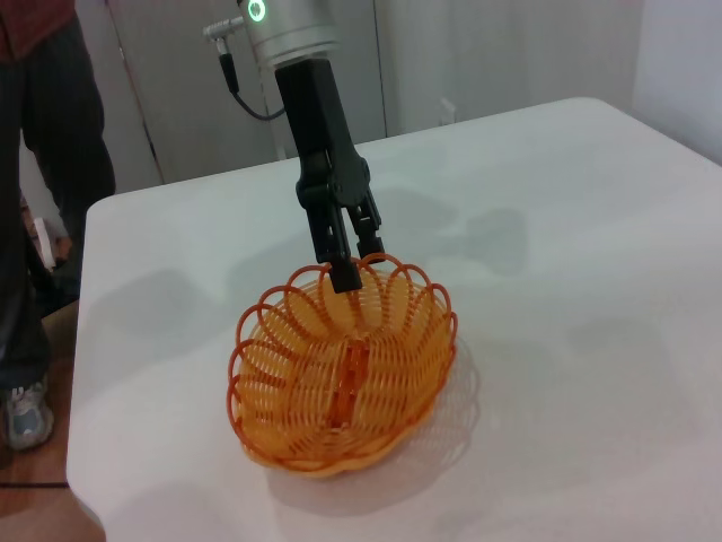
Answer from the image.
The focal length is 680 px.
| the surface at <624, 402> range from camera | 17.3 inches |
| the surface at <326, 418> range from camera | 16.8 inches |
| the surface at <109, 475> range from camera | 16.6 inches |
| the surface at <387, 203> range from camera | 26.7 inches |
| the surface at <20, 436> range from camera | 65.9 inches |
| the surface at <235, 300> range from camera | 22.1 inches |
